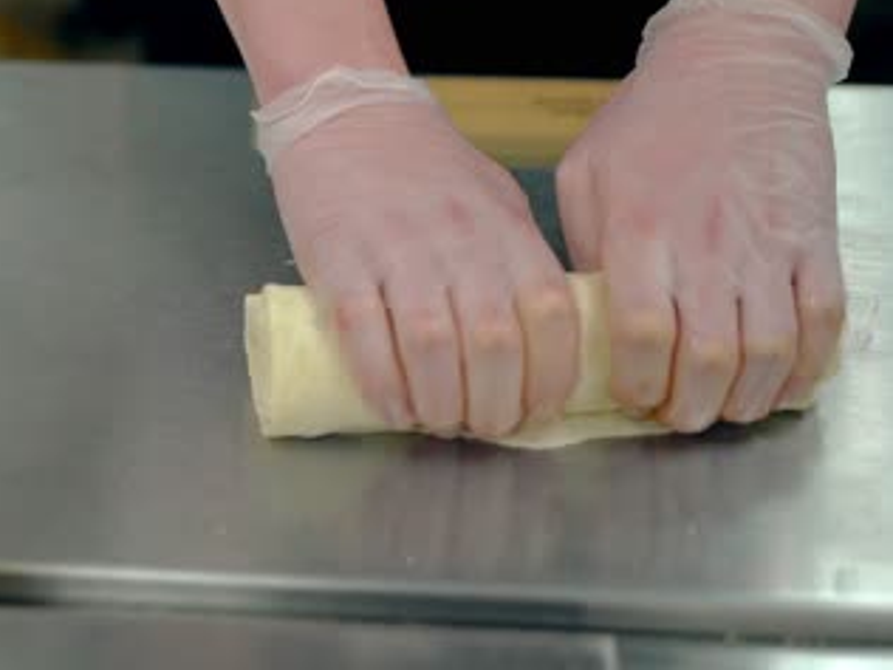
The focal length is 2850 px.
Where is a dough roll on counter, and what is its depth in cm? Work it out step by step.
Location: (343, 411)
Edges: (252, 366), (812, 400)
Span in pixels = sqrt((812 - 252)^2 + (400 - 366)^2) = 561 px
Physical span: about 19.3 cm
Distance = focal length * physical span / span in pixels = 2850 * 19.3 / 561 = 98.0 cm
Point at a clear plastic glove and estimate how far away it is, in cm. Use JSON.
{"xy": [713, 207], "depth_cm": 100.5}
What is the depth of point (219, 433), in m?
0.992
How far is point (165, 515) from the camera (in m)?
0.951
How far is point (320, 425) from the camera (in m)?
0.983
